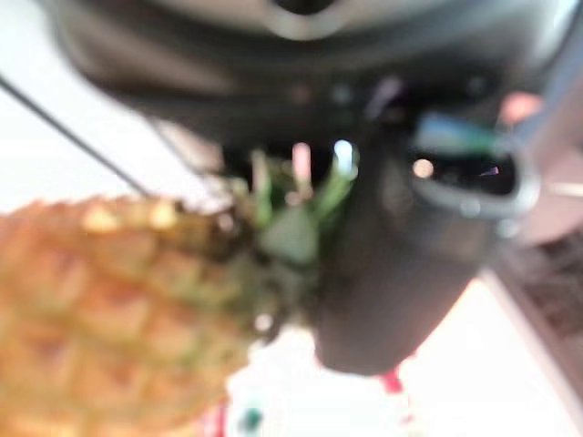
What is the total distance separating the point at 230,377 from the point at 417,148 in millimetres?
65

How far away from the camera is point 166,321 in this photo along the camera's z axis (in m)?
0.060

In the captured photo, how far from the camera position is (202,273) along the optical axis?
6.7 cm

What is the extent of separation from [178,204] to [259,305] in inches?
1.33

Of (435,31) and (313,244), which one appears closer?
(435,31)

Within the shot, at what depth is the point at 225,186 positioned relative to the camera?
0.231 ft

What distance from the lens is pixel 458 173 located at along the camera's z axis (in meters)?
0.049

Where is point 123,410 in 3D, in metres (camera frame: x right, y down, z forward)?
(-0.035, 0.035, 0.054)

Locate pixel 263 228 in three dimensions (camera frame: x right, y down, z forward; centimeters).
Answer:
(-1.0, 0.0, 7.0)

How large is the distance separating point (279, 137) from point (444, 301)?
46 millimetres

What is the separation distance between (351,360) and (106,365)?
50 mm

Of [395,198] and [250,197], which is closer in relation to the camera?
[395,198]

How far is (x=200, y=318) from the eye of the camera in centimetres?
6.4

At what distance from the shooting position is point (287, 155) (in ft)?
0.211

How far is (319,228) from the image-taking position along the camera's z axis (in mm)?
69

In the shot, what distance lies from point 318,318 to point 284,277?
1.3 centimetres

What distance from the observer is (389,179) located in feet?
0.143

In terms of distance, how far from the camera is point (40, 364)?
4.9 centimetres

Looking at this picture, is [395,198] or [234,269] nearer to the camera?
[395,198]

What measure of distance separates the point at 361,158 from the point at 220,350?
5.3 centimetres

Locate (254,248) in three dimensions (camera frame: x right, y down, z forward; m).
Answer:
(-0.013, 0.005, 0.072)
